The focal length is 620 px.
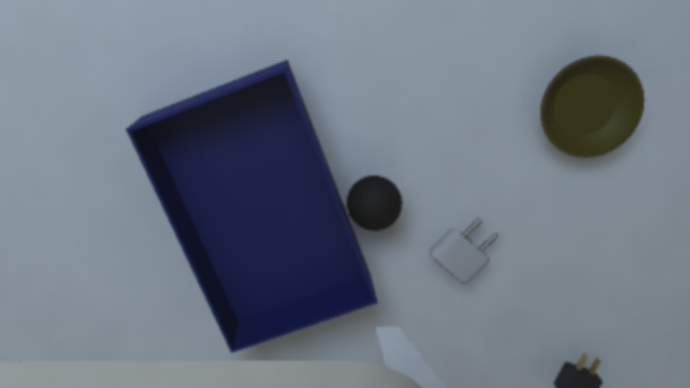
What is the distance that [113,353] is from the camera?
529mm

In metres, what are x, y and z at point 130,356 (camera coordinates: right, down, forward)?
(-0.187, 0.141, 0.531)

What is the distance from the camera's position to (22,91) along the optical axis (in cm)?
45.2

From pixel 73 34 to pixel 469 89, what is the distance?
30.2 cm

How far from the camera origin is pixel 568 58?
0.476 meters

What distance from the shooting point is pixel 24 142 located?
464 millimetres

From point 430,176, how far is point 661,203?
18.9cm

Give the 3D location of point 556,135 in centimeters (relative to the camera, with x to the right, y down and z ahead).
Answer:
(16.1, -4.5, 48.4)

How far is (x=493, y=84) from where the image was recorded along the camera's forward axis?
0.478m

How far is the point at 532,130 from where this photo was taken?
492 millimetres

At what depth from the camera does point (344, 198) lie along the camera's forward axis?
0.499 metres

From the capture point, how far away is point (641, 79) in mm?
485

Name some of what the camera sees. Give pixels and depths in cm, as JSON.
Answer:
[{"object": "bowl", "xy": [592, 106], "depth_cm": 48.5}, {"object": "charger", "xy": [461, 254], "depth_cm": 50.4}, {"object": "tray", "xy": [255, 206], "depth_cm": 49.2}, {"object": "ball", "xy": [374, 203], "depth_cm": 45.7}]
